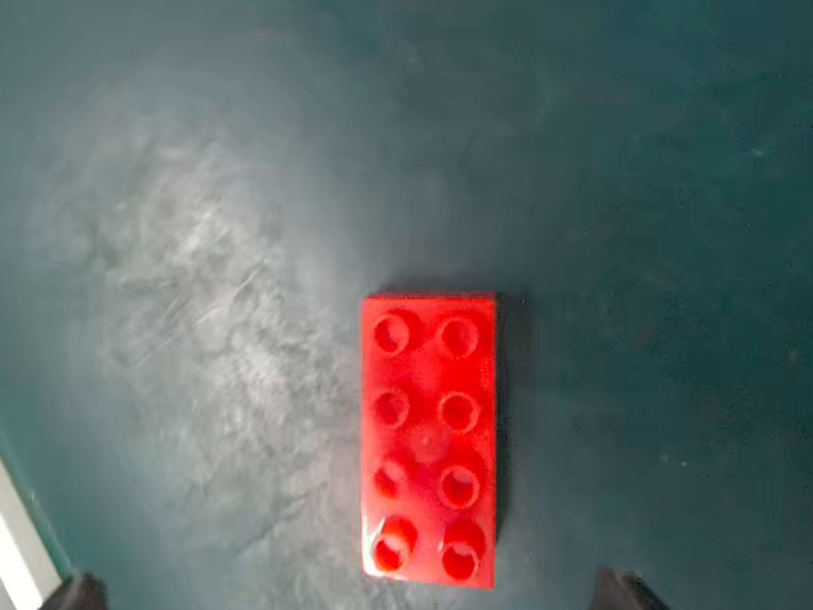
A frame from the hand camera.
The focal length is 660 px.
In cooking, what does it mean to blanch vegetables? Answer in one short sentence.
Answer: It means to boil them briefly and then cool them quickly, often in ice water.
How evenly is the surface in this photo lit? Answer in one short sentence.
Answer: It is lit unevenly, with a bright glare on the left and darker areas on the right.
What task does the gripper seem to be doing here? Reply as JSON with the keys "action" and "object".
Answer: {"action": "probably reaching to pick up", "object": "red toy brick"}
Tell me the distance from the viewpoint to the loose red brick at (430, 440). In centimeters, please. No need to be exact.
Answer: 16 cm
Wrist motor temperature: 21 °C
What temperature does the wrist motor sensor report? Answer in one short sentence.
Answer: The wrist motor sensor reports 21 °C.
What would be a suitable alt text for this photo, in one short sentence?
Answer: A red toy brick with eight round studs lies on a dark green surface.
